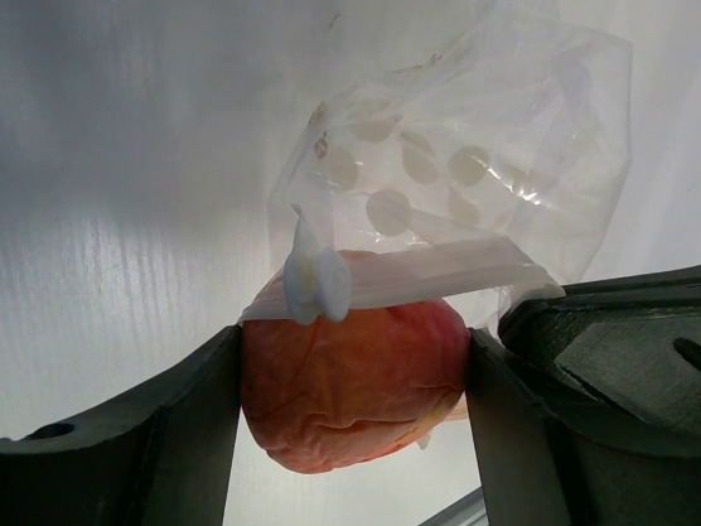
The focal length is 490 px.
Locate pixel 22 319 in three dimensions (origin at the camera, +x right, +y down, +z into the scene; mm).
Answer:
(-117, 20, 176)

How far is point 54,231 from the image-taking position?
171 mm

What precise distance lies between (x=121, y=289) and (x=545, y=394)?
0.533ft

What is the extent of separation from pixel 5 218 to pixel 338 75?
0.14 m

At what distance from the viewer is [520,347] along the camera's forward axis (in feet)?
0.36

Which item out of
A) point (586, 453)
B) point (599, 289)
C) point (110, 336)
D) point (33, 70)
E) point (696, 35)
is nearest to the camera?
point (586, 453)

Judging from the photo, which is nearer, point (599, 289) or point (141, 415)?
point (141, 415)

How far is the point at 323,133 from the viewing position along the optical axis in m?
0.22

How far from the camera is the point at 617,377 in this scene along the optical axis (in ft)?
0.35

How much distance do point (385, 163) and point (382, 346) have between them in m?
0.14

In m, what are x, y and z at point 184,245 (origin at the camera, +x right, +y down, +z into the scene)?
(-0.067, -0.007, 0.201)

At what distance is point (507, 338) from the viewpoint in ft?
0.37

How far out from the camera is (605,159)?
350 millimetres

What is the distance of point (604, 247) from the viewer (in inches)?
16.77

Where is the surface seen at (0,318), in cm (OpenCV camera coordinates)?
(-12.1, 1.9, 17.2)

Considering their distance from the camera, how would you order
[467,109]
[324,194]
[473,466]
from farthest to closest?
[473,466], [467,109], [324,194]

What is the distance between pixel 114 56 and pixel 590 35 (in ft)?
0.89

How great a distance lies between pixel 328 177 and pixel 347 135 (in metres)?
0.02

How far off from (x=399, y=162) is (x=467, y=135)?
46mm

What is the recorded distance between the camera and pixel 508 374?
10.3 centimetres

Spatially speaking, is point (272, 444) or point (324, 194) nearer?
point (272, 444)

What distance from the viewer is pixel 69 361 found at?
0.19 meters

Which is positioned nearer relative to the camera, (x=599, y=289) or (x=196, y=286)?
(x=599, y=289)
